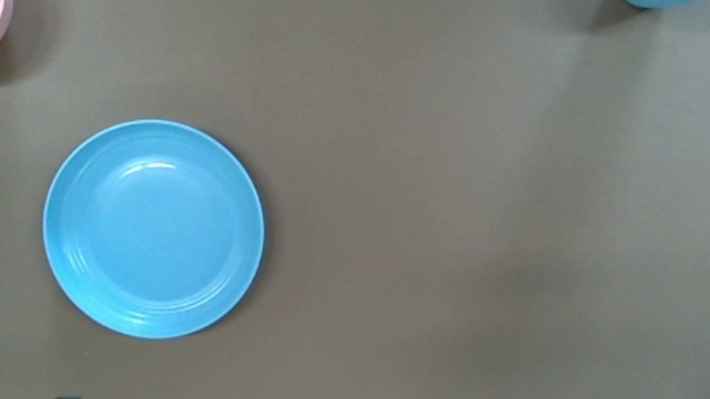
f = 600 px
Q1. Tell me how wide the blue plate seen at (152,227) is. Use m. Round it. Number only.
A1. 0.20

